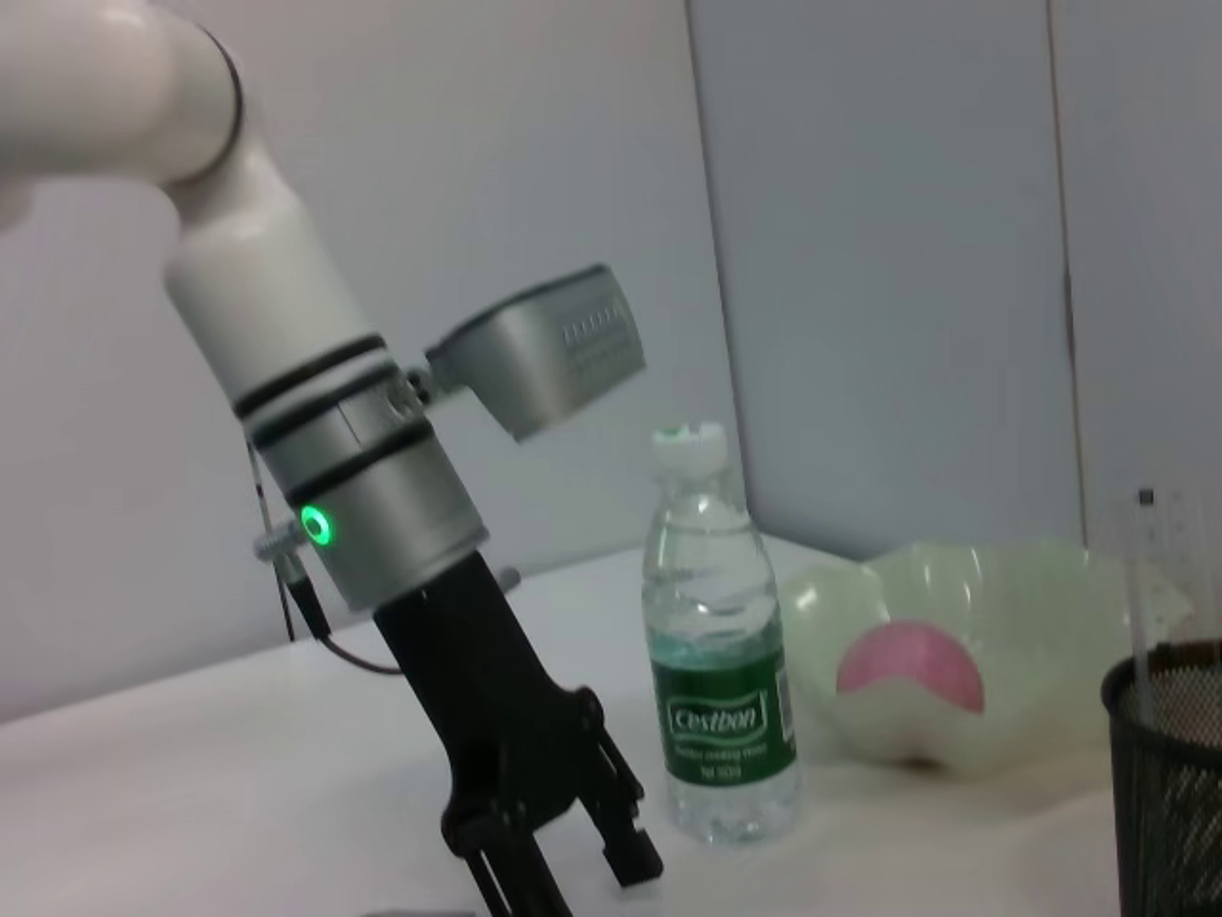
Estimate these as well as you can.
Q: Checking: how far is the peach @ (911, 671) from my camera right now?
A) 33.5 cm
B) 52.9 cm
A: B)
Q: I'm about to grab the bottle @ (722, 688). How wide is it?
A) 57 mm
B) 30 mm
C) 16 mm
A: A)
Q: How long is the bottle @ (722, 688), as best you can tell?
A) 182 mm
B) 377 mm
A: A)
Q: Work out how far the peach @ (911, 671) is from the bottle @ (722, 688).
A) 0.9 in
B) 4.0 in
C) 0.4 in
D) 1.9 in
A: B)
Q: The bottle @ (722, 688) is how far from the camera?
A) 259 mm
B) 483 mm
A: B)
